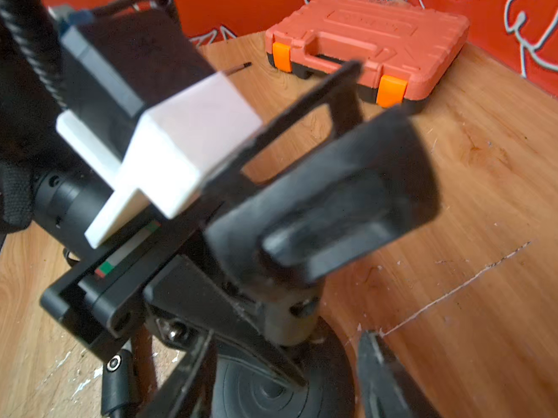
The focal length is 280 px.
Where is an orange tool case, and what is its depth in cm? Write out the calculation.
Pixel: (405, 42)
Edges: (266, 34), (449, 65)
Size in pixels = √((449 - 266)² + (65 - 34)²) = 186 px
True size ≈ 27.7 cm
Distance from the camera = focal length · true size / size in pixels = 280 · 27.7 / 186 = 41.7 cm
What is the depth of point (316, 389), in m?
0.197
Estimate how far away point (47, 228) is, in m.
0.151
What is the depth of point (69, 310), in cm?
10.7
